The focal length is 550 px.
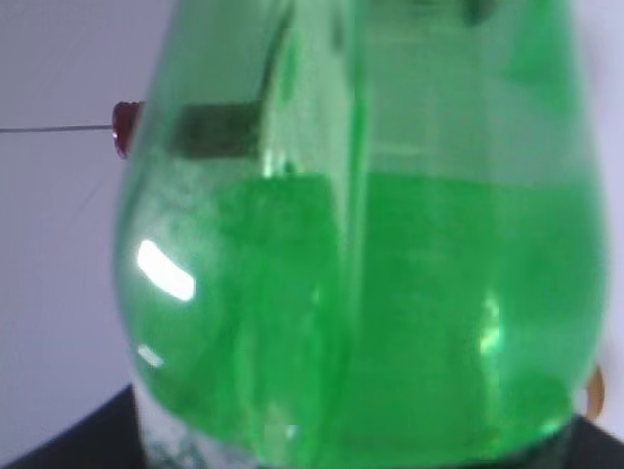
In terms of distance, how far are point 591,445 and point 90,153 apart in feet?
1.310

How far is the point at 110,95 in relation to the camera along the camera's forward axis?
1.299 feet

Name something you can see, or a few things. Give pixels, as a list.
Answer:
- green sprite [365,294]

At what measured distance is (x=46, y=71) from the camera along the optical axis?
38.8 cm

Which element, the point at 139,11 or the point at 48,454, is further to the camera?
the point at 139,11

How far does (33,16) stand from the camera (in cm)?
38.2

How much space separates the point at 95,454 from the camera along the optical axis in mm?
71

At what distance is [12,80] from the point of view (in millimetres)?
386

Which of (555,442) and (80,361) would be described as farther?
(80,361)

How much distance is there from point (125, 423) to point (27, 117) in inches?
14.77

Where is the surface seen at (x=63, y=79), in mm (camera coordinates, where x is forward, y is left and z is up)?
(390, 174, 109)

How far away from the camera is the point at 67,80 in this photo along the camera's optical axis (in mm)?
390

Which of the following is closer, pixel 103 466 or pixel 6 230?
pixel 103 466

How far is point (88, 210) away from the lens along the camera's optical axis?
1.373 ft

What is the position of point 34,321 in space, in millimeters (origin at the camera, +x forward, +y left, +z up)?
(426, 209, -65)

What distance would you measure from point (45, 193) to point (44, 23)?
12.0 cm

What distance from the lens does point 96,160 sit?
0.410m

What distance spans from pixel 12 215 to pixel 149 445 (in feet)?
1.290
